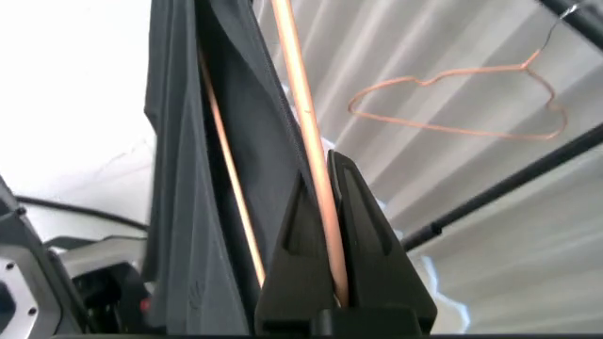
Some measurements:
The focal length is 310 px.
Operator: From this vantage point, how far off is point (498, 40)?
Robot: Roughly 0.849 metres from the viewpoint.
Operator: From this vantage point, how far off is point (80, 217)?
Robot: Roughly 1.057 metres from the viewpoint.
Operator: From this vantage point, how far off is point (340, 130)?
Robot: Roughly 1.516 metres from the viewpoint.
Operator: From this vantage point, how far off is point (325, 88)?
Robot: Roughly 1.478 metres from the viewpoint.
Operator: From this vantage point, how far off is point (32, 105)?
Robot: Roughly 1.204 metres from the viewpoint.
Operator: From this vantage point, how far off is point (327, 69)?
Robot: Roughly 1.422 metres from the viewpoint.
